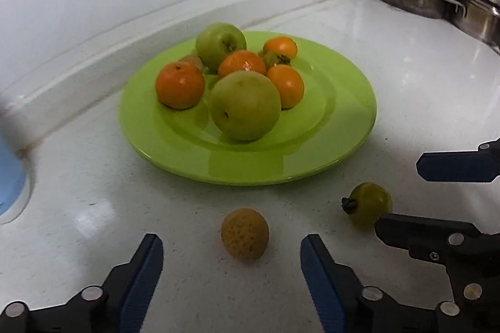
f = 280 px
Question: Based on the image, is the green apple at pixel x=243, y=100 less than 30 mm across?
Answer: no

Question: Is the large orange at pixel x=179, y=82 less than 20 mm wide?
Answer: no

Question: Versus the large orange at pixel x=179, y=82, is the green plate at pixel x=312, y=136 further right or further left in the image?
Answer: right

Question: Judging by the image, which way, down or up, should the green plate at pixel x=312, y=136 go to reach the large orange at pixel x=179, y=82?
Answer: up

